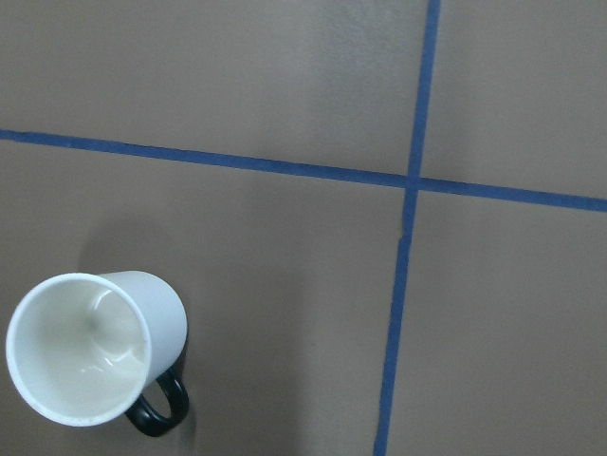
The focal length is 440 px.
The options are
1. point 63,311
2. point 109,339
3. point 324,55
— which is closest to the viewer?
point 63,311

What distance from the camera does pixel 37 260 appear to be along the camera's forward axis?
37.0 centimetres

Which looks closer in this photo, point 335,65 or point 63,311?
point 63,311

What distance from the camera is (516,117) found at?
1.121ft

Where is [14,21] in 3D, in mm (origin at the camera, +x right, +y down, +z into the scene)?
(-257, -182, 387)

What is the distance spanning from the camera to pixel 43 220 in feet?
1.22

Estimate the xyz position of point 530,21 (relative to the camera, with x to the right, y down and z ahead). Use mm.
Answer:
(179, -162, 345)

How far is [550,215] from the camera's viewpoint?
0.33m

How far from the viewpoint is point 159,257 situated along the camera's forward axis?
1.181 feet

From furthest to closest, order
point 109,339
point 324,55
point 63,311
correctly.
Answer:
point 324,55 > point 109,339 > point 63,311

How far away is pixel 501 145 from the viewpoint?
13.43 inches

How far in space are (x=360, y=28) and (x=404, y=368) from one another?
10.70 inches

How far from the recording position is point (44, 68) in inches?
14.99

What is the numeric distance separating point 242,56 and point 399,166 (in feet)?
0.52

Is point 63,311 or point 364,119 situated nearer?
point 63,311

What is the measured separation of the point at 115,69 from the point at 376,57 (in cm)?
22.0

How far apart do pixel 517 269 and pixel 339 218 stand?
141mm

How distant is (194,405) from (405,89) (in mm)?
302

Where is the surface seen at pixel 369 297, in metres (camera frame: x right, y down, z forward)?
(0.051, 0.056, 0.343)

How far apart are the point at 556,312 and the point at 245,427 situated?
25.4 centimetres

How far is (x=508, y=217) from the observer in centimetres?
33.7

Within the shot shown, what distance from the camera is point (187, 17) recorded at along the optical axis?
37.1 cm
